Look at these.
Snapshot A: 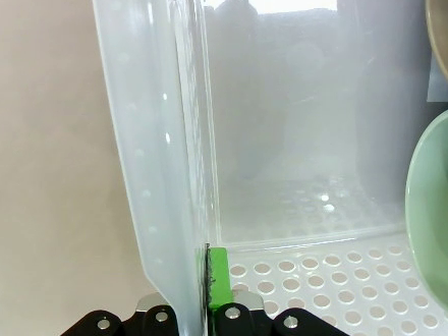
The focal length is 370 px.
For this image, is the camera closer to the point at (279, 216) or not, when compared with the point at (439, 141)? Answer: nope
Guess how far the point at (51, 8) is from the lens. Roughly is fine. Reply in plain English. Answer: I'd estimate 0.14 meters.
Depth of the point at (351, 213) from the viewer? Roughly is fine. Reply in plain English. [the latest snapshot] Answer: 0.21 meters from the camera.
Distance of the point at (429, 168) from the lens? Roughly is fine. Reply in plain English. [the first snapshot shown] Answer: 0.17 meters, roughly.
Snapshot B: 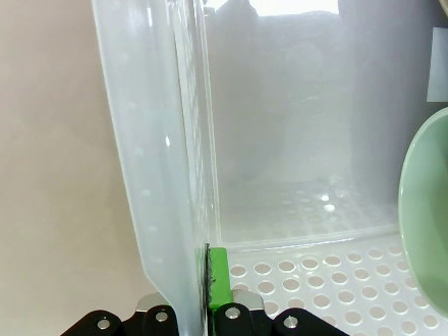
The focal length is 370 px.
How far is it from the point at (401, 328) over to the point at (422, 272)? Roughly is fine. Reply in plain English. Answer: ~0.03 meters
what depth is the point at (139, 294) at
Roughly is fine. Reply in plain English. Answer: About 0.21 meters from the camera.
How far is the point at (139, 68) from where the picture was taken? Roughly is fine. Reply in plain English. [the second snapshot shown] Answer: The depth is 0.08 meters.
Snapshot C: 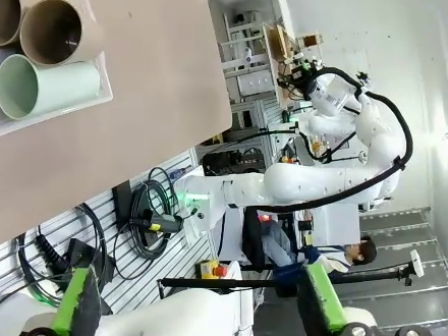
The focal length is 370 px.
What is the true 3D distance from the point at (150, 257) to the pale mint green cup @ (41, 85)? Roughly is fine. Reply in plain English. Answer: Close to 0.68 meters.
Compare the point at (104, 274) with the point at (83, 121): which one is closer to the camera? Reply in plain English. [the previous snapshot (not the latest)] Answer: The closer one is the point at (83, 121).
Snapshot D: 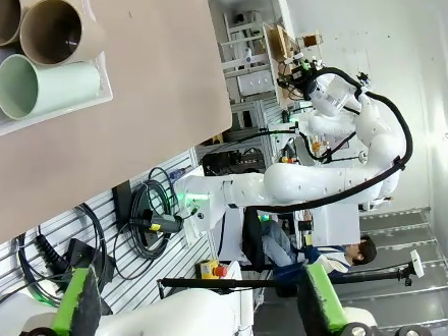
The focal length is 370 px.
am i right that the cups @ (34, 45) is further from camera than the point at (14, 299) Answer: nope
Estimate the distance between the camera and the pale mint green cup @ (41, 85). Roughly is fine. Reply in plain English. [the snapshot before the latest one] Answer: The camera is 0.41 meters from the pale mint green cup @ (41, 85).
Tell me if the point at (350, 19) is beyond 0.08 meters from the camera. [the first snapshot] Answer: yep
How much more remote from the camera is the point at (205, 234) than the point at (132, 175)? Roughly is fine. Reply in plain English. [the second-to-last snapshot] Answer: Just about 0.58 meters.
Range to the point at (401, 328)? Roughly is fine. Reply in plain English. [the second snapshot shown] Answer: Roughly 0.16 meters.
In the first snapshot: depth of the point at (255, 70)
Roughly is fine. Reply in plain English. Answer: The depth is 0.18 meters.
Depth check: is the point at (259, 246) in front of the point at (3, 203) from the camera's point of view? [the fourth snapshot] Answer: nope
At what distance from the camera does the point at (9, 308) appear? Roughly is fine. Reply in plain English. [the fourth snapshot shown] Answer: The point at (9, 308) sits about 0.52 meters away.
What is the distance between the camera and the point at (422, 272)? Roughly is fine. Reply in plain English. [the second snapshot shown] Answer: About 0.17 meters from the camera.
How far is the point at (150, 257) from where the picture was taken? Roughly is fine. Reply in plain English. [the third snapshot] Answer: Roughly 0.99 meters from the viewpoint.
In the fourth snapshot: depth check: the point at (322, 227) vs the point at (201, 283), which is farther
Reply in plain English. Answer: The point at (322, 227) is further away.
